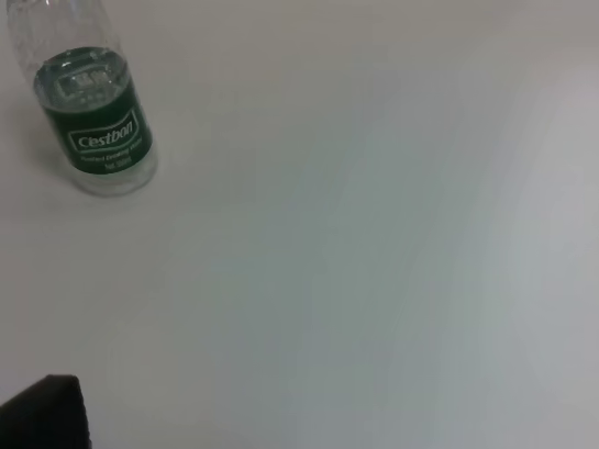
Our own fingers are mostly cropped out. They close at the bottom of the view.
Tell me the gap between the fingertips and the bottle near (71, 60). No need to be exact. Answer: Distance is 29 cm.
